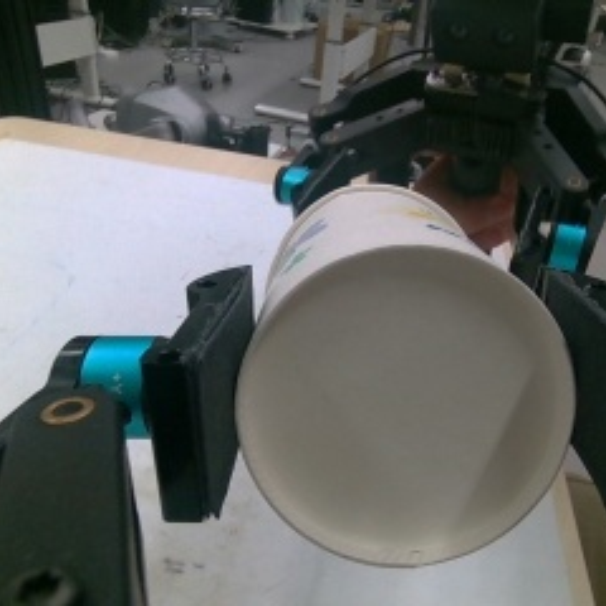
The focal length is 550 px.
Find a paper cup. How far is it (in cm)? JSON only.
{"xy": [405, 392], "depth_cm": 8.4}
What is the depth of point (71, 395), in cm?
7.0
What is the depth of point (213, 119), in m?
1.980
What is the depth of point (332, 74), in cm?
259.0
